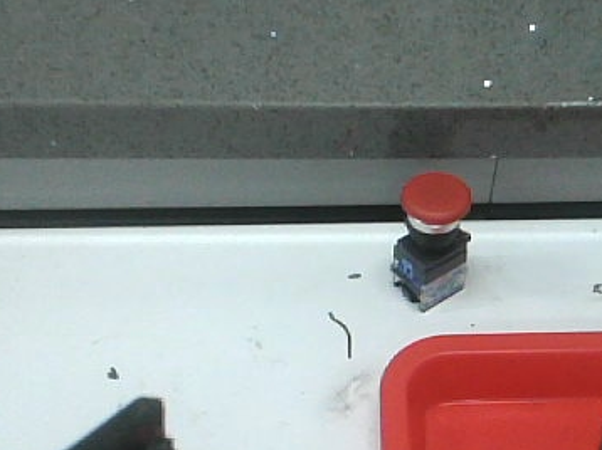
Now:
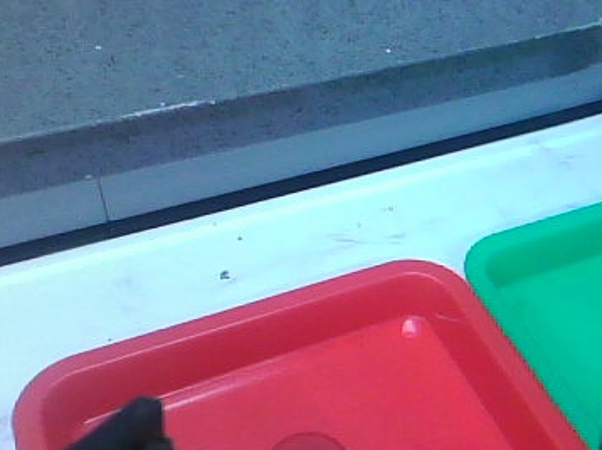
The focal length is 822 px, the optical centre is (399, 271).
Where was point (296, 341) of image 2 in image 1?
out of view
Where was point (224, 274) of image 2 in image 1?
[597, 287]
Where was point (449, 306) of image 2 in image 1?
out of view
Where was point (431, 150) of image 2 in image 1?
out of view
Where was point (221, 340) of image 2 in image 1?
[593, 361]
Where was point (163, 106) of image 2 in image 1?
[591, 100]
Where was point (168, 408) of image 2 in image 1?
[522, 416]
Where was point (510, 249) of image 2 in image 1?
out of view
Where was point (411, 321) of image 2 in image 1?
out of view
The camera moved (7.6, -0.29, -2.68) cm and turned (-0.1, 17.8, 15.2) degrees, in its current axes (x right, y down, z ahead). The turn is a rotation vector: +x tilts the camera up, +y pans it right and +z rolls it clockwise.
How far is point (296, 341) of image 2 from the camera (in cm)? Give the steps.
Same point in image 1: out of view, so can't triangulate
Depth by eye ~ 48.8 cm
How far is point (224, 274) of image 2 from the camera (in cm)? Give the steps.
Same point in image 1: (597, 287)
Lens distortion: small
With the camera's turn undone = (597, 287) rotated by (0.1, -17.8, -15.2) degrees = (338, 267)
Shift in x = 338 - 224 = 114 px
Pixels from centre = 338 - 399 = -61 px
Depth = (focal length * move right - pixels from centre * move ahead) / shift = (822 * 7.6 - (-61) * (-2.68)) / 114 = (6247.2 - 163.48) / 114 = 6083.72 / 114 = 53.4 cm
